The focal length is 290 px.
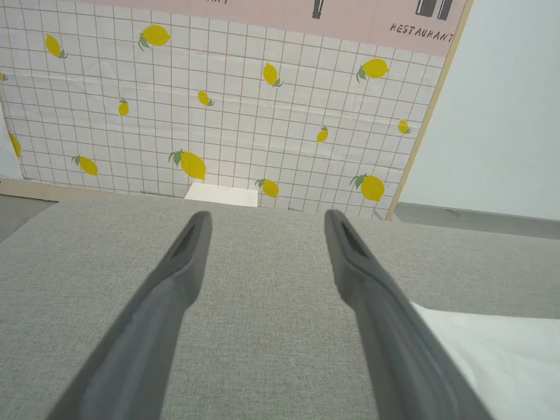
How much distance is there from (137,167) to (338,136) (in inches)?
25.65

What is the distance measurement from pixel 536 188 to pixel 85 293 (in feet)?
5.178

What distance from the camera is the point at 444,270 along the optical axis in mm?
367

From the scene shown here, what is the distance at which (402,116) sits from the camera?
870 mm

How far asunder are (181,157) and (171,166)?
0.049m

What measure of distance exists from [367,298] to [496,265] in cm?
40.5

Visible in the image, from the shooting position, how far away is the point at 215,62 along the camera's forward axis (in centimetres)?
76.0

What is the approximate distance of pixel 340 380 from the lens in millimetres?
223

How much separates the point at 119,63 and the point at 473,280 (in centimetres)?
91.8

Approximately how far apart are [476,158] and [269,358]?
1225 millimetres

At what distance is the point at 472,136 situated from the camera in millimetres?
1093

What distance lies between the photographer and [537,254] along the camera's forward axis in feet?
1.464

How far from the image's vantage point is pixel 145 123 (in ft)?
2.730

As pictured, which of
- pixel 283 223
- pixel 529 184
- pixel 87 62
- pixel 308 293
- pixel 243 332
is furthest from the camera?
pixel 529 184

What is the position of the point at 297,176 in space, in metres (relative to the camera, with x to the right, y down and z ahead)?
(0.056, -0.112, 0.950)

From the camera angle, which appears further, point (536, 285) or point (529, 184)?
point (529, 184)

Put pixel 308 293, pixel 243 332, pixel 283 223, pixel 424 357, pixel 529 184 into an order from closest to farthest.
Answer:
pixel 424 357, pixel 243 332, pixel 308 293, pixel 283 223, pixel 529 184

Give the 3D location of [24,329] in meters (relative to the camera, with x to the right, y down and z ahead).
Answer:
(-0.209, 0.098, 0.214)

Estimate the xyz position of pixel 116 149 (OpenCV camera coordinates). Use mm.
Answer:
(-524, -194, 868)

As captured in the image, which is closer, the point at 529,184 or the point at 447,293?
the point at 447,293

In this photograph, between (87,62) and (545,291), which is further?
(87,62)

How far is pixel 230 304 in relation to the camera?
0.877 feet

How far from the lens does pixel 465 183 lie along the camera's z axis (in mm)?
1194
